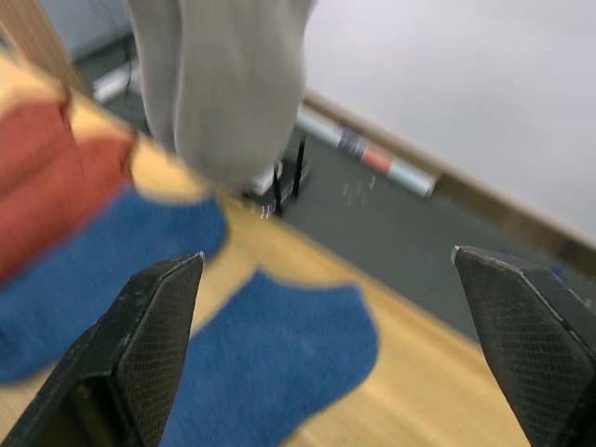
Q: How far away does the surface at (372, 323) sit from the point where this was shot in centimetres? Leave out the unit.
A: 23.8
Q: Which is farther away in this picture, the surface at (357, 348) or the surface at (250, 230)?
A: surface at (250, 230)
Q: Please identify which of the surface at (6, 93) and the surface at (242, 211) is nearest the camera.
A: surface at (242, 211)
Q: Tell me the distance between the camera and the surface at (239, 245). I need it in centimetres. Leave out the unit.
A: 27.8
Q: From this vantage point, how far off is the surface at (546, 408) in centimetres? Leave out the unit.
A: 6.6
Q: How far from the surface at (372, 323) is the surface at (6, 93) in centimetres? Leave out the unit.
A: 42.4
